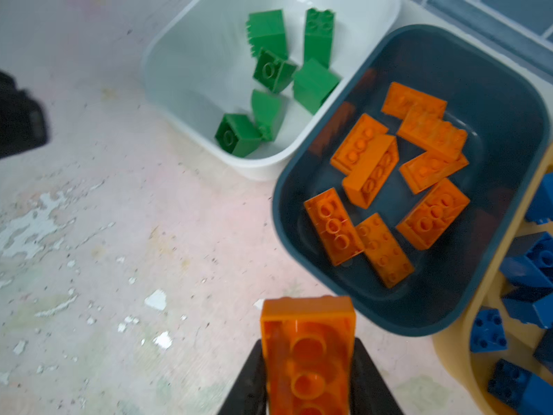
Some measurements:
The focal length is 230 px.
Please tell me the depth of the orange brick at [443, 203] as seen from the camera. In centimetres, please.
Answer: The camera is 23.4 cm from the orange brick at [443, 203].
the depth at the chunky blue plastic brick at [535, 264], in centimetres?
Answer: Its depth is about 20.2 cm.
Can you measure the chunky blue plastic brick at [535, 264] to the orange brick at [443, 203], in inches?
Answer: It's about 3.4 in.
